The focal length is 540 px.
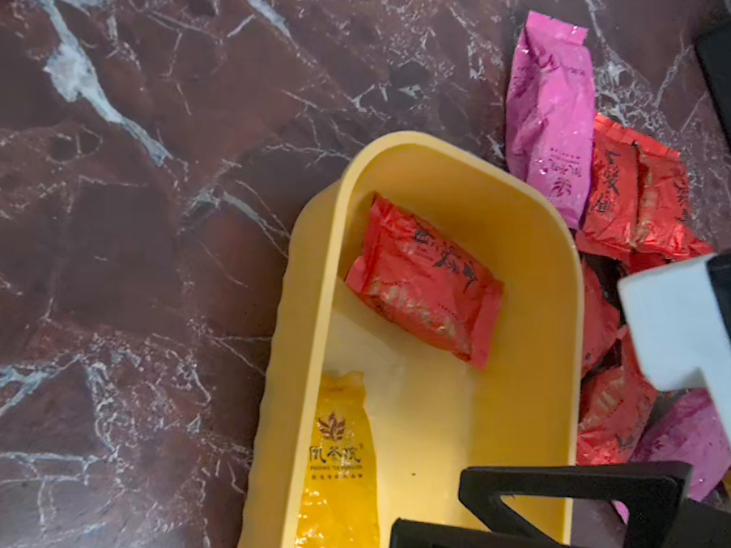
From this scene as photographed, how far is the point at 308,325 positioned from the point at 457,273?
0.372 feet

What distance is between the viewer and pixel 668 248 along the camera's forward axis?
18.20 inches

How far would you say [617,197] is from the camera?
1.409 ft

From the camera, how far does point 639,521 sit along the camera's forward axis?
0.21 meters

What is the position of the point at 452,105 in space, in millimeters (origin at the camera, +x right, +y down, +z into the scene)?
(54, -104, 379)

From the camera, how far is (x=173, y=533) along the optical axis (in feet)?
0.77

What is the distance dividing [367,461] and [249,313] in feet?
0.29

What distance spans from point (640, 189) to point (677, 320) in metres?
0.33

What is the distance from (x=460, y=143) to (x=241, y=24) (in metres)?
0.16

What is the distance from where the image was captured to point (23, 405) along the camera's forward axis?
0.665 ft

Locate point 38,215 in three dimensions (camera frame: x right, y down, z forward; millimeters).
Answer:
(-142, -24, 214)

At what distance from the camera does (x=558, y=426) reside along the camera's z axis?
1.022 feet

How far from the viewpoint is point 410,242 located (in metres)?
0.30

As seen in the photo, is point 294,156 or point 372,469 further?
point 294,156

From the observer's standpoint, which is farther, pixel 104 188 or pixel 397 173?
pixel 397 173

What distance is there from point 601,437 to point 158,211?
31.5cm

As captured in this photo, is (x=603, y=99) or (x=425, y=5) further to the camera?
(x=603, y=99)

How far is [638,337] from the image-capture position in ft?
0.53

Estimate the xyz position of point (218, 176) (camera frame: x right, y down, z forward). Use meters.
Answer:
(-0.075, -0.047, 0.269)

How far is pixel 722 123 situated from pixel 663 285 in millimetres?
521

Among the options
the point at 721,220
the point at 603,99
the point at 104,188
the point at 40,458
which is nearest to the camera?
the point at 40,458

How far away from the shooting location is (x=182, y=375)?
24.6 centimetres

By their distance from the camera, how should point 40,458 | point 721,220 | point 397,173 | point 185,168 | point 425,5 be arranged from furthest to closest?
point 721,220 → point 425,5 → point 397,173 → point 185,168 → point 40,458
